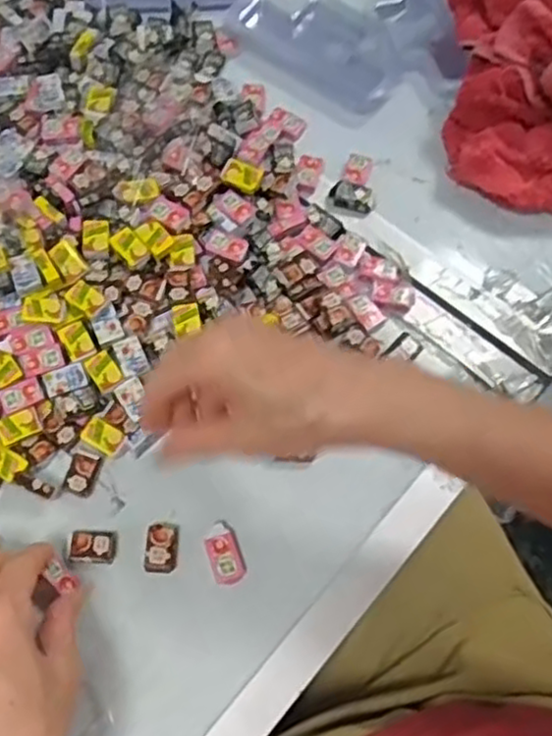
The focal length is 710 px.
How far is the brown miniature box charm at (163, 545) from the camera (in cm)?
41.5
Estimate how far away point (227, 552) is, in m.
0.410
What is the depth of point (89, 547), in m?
0.412
